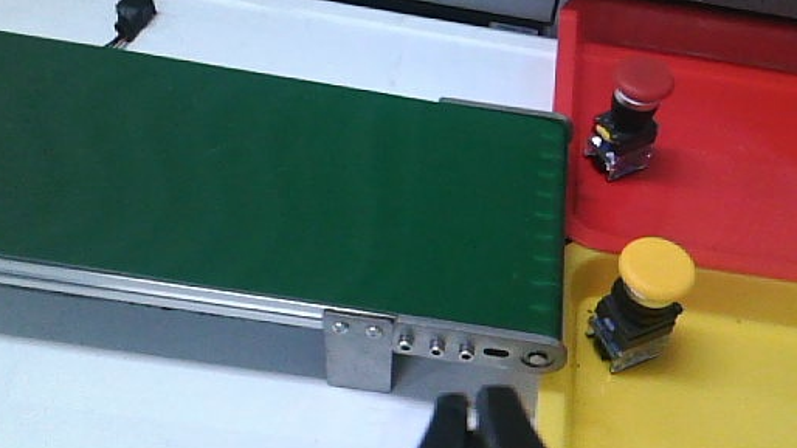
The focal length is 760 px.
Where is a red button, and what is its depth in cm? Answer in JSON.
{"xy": [642, 78], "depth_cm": 46.2}
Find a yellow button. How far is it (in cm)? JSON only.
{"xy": [656, 268], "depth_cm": 37.1}
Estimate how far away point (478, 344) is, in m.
0.351
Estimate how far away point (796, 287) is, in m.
0.434
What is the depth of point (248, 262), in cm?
35.7
